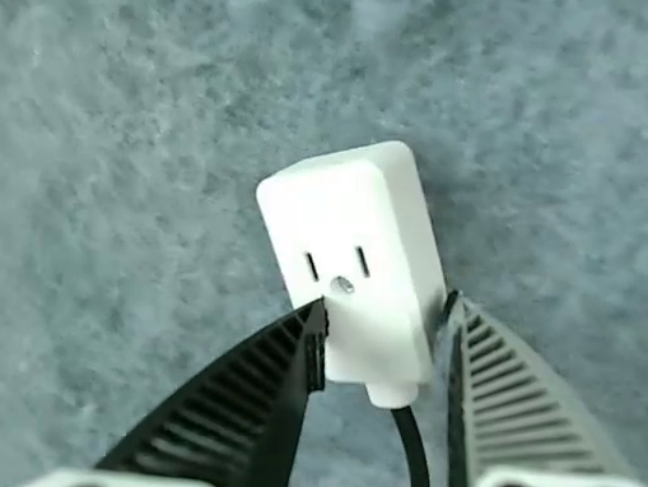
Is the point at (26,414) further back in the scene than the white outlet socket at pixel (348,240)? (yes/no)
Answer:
yes
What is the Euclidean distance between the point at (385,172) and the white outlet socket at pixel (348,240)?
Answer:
Best guess: 1.6 cm.
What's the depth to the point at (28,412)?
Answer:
The depth is 16.4 cm.
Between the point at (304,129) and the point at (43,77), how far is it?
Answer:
My estimate is 6.1 cm.
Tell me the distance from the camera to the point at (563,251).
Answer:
That's 12.2 cm.
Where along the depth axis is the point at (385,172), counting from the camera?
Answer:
10.8 cm from the camera.
